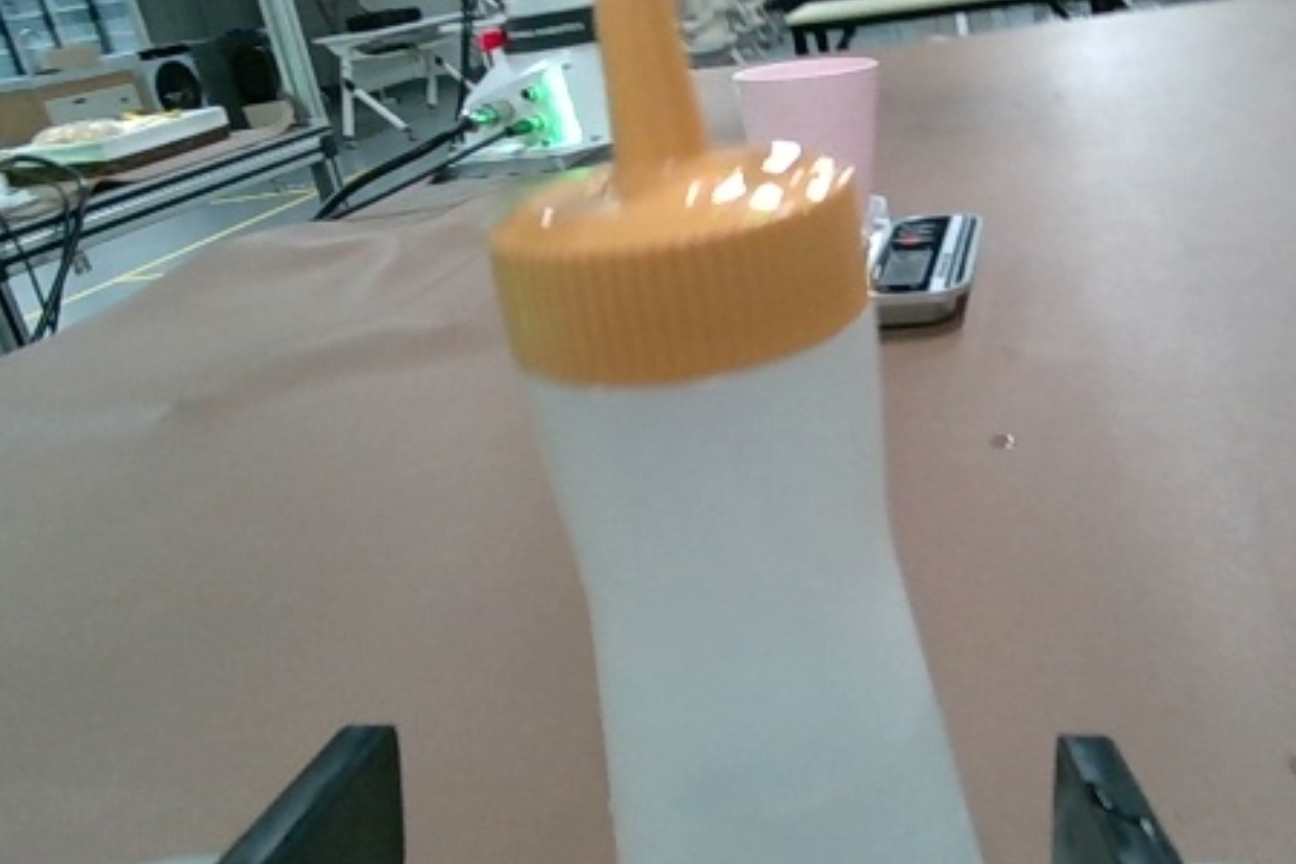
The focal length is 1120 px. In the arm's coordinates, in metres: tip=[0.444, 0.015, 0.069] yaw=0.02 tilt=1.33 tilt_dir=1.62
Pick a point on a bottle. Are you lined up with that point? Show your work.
Bottle: pixel (684, 289)
Going straight down, the gripper lands at: (737, 755)
Offset right in the image ~ 0.007 m, ignoring height (the point only appears left of the landing spot because of the viewpoint)
Offset up in the image ~ -0.004 m
Image right, in the arm's axes = (cos(yaw), sin(yaw)) = (cos(0.02), sin(0.02)) = (1.000, 0.020)
Image up, in the arm's axes = (-sin(yaw), cos(yaw)) = (-0.020, 1.000)
Move = offset right * image right + offset up * image up = 0.007 * (1.000, 0.020) + (-0.004) * (-0.020, 1.000) = (0.007, -0.004) m
Goal = tip + move = (0.444, 0.015) + (0.007, -0.004) = (0.451, 0.011) m
Distance to move = sqrt(0.007**2 + (-0.004)**2) = 0.008 m
Lined up (within 0.02 m)? 0.008 < 0.02, so yes
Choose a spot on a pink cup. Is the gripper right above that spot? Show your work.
Pink cup: pixel (819, 102)
Going straight down, the gripper lands at: (737, 755)
Offset right in the image ~ 0.026 m
Offset up in the image ~ 0.449 m
Image right, in the arm's axes = (cos(yaw), sin(yaw)) = (cos(0.02), sin(0.02)) = (1.000, 0.020)
Image up, in the arm's axes = (-sin(yaw), cos(yaw)) = (-0.020, 1.000)
Move = offset right * image right + offset up * image up = 0.026 * (1.000, 0.020) + 0.449 * (-0.020, 1.000) = (0.017, 0.450) m
Goal = tip + move = (0.444, 0.015) + (0.017, 0.450) = (0.461, 0.465) m
Distance to move = sqrt(0.017**2 + 0.450**2) = 0.450 m
Lined up (within 0.02 m)? 0.450 >= 0.02, so no
